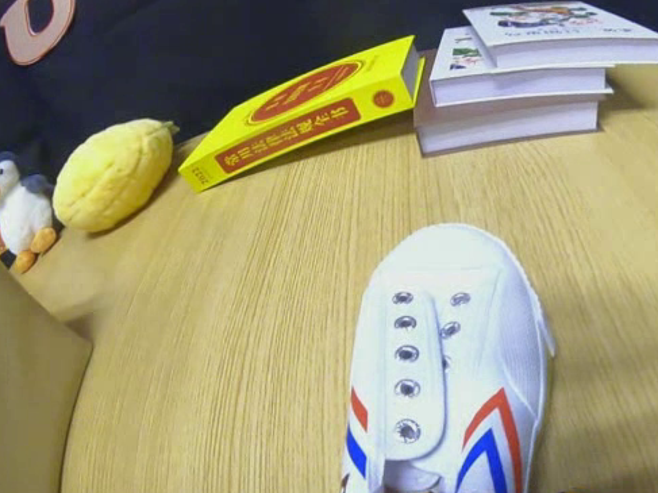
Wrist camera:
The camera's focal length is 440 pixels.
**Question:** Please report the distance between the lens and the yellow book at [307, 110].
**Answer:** 40.3 centimetres.

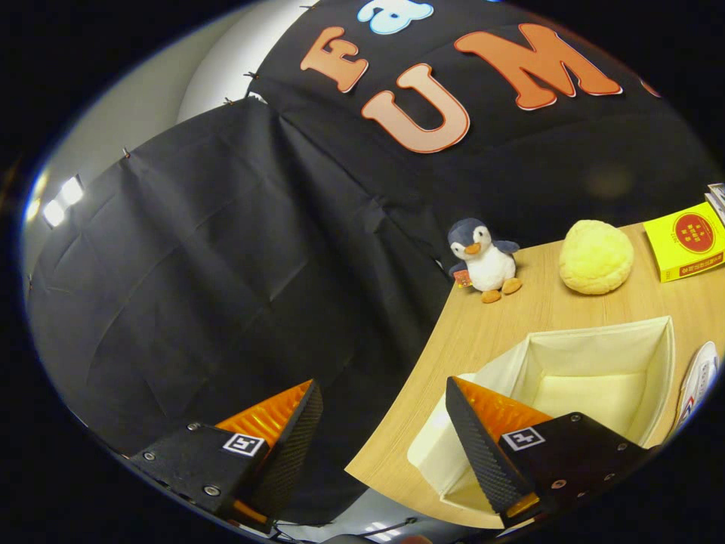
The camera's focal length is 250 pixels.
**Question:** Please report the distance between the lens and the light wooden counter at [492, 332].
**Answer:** 48.5 centimetres.

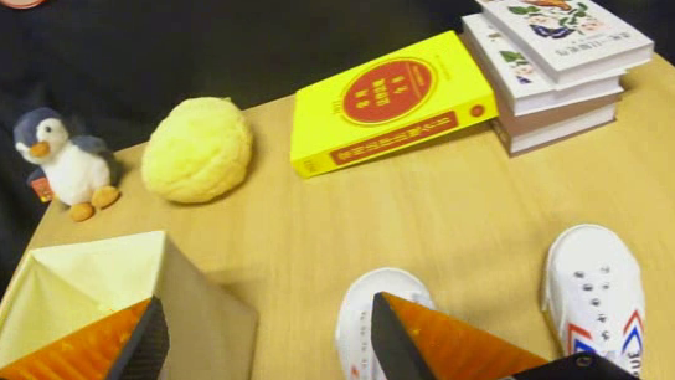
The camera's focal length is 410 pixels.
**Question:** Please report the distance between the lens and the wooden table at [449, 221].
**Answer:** 41.8 centimetres.

